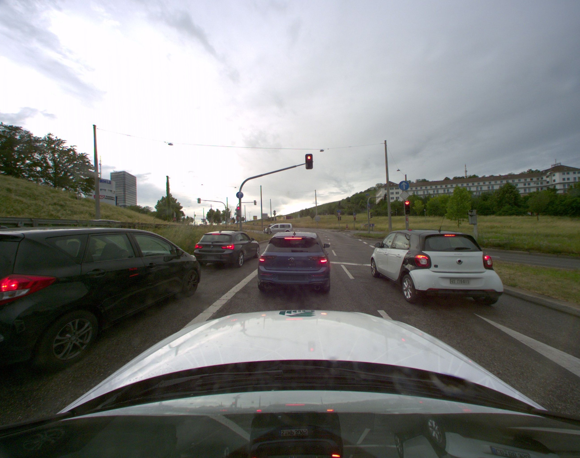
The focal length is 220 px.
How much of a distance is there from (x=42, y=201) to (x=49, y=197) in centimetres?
205

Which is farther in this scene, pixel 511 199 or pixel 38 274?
pixel 511 199

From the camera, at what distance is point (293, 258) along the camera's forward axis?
4776mm

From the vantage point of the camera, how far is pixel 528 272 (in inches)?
288

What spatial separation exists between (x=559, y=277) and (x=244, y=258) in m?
10.5

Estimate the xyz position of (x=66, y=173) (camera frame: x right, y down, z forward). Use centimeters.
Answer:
(-3934, -927, 3756)

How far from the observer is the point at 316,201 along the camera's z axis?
67.9 m

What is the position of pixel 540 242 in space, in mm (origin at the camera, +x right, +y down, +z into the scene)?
(15772, 932, 13887)

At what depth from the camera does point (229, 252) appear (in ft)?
26.4

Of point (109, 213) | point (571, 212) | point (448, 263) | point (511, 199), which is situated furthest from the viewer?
point (511, 199)

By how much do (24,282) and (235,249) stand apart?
614 cm

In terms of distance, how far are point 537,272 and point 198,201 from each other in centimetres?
4305

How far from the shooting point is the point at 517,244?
587 inches

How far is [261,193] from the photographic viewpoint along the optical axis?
59.0 m

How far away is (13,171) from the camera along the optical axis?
33104 mm

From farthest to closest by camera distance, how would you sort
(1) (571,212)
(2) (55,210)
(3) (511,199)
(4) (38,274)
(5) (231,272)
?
(3) (511,199), (1) (571,212), (2) (55,210), (5) (231,272), (4) (38,274)

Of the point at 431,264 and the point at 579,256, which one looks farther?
the point at 579,256

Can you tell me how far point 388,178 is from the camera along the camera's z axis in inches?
1080

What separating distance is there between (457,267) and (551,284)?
3.48 meters

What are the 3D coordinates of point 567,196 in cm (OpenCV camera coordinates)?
(6712, -750, 5332)

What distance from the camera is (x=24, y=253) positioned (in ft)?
7.37

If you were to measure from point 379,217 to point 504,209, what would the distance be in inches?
1473

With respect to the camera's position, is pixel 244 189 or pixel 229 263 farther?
pixel 244 189
